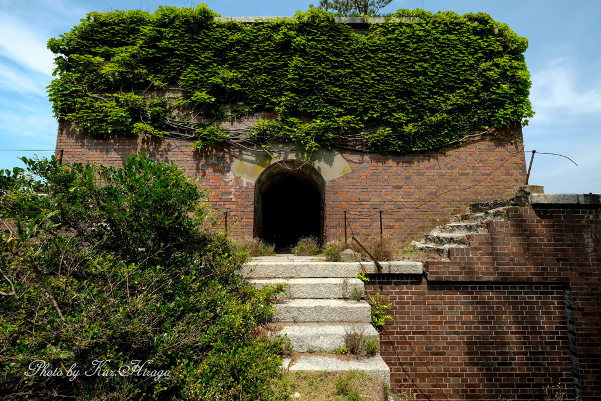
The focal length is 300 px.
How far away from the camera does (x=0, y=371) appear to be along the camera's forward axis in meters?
2.32

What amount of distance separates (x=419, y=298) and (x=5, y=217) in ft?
18.6

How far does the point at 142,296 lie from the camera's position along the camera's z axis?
9.61 feet

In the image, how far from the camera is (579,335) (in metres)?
5.16

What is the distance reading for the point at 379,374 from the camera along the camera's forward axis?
3.51m

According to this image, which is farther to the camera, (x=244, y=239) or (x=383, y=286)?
(x=244, y=239)

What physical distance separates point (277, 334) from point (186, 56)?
745 cm

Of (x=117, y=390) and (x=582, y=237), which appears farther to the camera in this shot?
(x=582, y=237)

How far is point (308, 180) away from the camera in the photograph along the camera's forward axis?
32.8 feet

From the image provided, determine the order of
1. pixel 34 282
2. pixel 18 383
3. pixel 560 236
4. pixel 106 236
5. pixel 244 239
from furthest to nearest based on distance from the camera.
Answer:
pixel 244 239, pixel 560 236, pixel 106 236, pixel 34 282, pixel 18 383

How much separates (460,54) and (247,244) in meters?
7.50

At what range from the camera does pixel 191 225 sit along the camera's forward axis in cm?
380

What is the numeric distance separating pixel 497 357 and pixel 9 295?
21.8ft

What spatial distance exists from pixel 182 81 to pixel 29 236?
20.5 feet

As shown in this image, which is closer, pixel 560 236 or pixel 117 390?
pixel 117 390

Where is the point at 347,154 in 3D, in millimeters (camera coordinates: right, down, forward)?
(1243, -1214, 7979)

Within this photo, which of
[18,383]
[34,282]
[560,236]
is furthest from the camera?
[560,236]

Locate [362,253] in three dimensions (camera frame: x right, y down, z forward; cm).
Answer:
(122, 104, 595)

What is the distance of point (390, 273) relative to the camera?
5.22 m

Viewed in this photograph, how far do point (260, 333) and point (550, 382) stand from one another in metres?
5.06

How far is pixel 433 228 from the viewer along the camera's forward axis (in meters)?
7.65

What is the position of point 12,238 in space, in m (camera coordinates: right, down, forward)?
(-2.57, 0.34, 2.72)

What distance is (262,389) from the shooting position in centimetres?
289
